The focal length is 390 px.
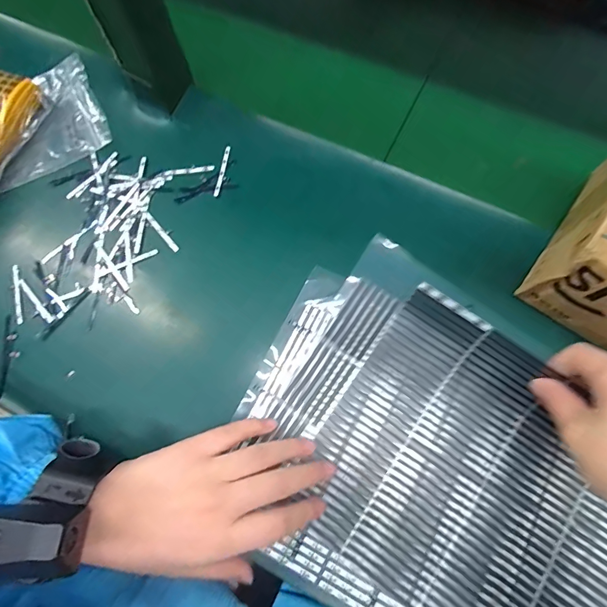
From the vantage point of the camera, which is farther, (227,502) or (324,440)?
(324,440)

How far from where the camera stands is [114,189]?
15.17 inches

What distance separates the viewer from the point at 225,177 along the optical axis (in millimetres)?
386

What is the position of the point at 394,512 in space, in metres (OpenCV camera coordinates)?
(0.068, 0.158, 0.291)

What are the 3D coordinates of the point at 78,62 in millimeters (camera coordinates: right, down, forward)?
(-246, -265, 423)

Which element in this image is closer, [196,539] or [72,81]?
[196,539]

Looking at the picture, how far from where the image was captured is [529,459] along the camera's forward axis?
299 mm

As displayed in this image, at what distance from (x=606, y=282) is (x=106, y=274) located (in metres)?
0.395

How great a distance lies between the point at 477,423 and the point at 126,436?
278mm

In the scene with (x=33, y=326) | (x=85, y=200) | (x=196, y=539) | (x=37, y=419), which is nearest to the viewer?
(x=196, y=539)

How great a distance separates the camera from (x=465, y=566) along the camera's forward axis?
0.916 feet

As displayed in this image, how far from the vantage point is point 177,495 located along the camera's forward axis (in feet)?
0.817

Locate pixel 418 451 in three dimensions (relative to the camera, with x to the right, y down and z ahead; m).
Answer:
(0.090, 0.116, 0.303)

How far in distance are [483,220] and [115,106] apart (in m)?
0.395

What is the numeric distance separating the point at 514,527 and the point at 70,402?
0.363 meters

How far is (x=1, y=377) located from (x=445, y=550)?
1.262ft

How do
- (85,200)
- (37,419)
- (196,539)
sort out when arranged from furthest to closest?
(85,200)
(37,419)
(196,539)

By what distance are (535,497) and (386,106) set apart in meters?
0.401

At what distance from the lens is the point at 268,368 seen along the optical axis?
0.326m

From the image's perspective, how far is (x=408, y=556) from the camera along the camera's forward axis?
28.2 centimetres

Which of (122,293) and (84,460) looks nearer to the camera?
(84,460)

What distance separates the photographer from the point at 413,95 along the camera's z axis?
0.432 meters

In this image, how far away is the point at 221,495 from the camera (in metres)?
0.255
